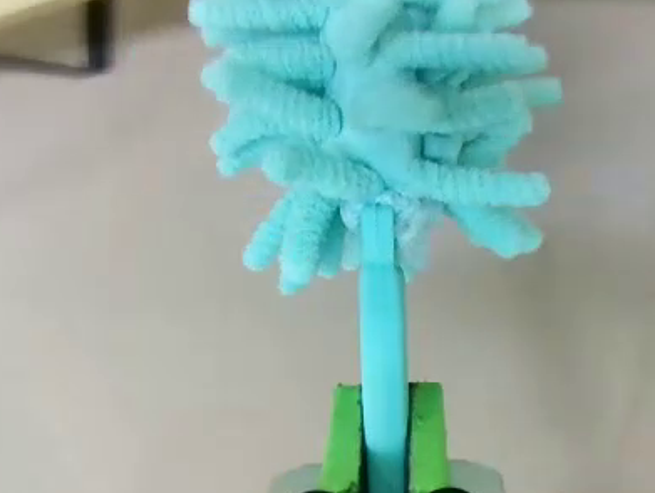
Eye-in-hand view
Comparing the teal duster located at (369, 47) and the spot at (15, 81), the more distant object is the spot at (15, 81).
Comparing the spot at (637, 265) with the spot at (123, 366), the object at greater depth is the spot at (123, 366).
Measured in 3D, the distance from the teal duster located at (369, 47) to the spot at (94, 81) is 359mm.
